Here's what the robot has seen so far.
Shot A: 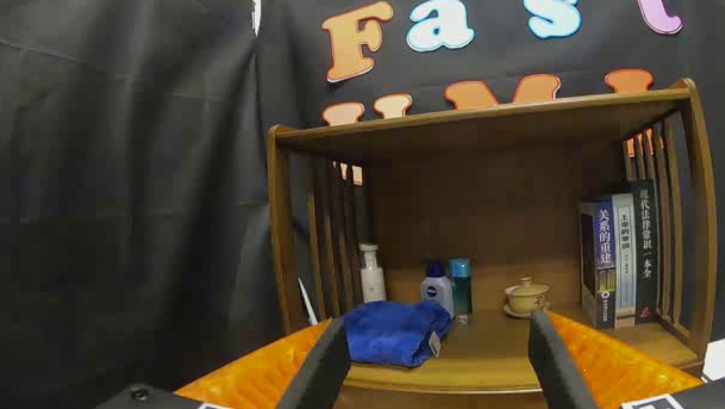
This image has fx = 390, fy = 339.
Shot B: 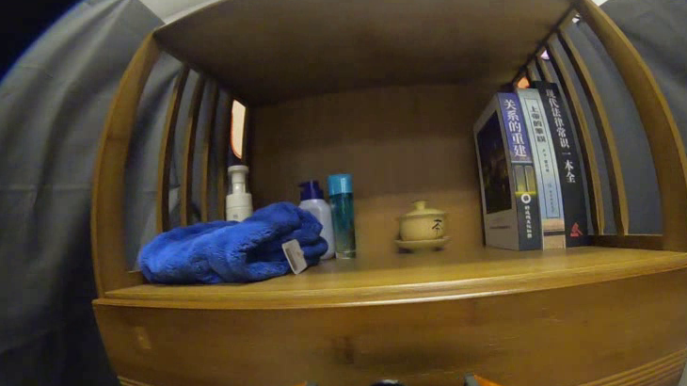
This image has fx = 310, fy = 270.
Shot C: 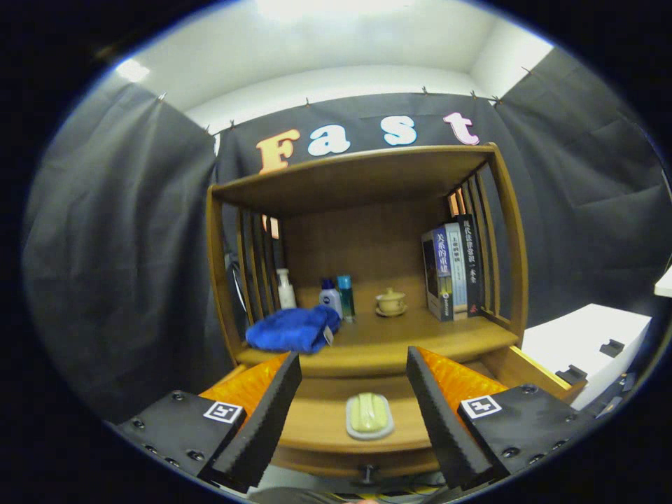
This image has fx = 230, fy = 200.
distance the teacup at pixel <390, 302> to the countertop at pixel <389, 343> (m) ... 0.194
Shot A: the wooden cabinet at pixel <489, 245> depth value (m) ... 0.793
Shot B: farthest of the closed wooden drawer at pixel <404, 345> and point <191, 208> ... point <191, 208>
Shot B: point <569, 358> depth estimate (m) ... 0.140
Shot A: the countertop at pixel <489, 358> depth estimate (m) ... 0.540
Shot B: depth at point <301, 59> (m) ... 0.497
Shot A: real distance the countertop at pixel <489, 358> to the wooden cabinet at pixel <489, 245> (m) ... 0.319
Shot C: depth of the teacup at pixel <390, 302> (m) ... 0.607
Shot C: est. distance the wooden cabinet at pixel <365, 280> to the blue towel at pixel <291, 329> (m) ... 0.341
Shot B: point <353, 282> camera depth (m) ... 0.216
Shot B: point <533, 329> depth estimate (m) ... 0.153
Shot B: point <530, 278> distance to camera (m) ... 0.168
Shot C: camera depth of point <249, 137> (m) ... 1.392
